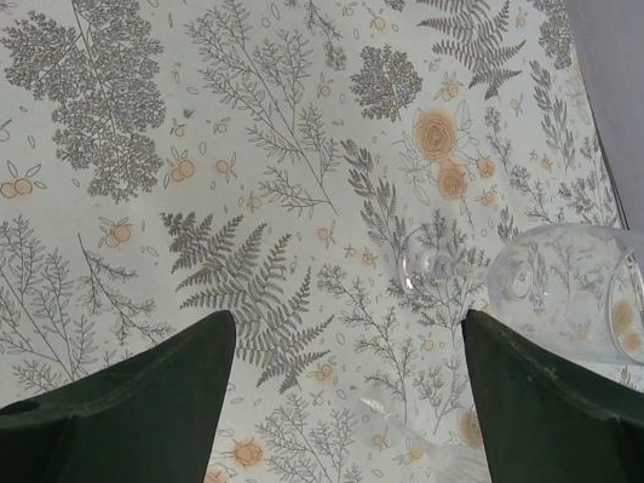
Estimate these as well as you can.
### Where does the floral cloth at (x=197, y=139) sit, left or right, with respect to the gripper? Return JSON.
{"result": "left"}

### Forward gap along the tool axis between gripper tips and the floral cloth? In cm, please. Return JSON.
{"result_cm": 19.0}

